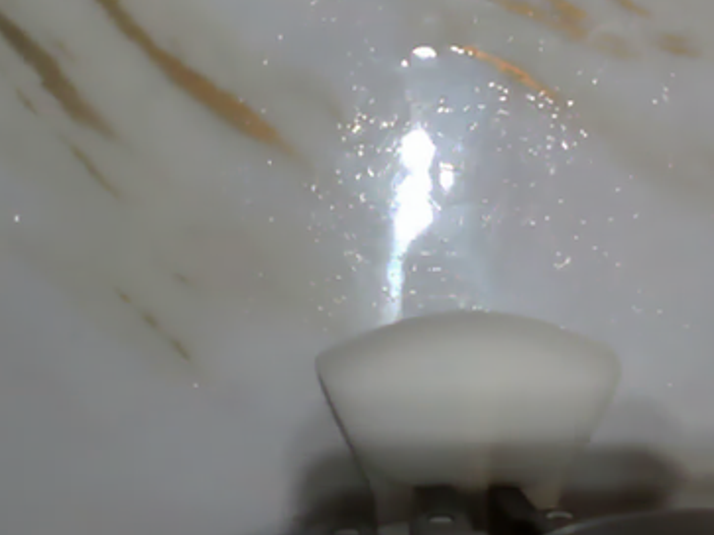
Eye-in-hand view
The z-distance from the camera to point (655, 77) is 235mm.
The camera's distance to point (661, 480) comes out to 229mm.
Point (400, 197) lies at roughly 236mm from the camera.
The direct distance between point (4, 42) and point (655, 77) works out to 174mm.
The distance of point (97, 142) from point (400, 197) is about 83mm.
The distance from point (492, 14) to point (661, 480) is 128mm.
The picture puts point (4, 42) at a depth of 243mm.
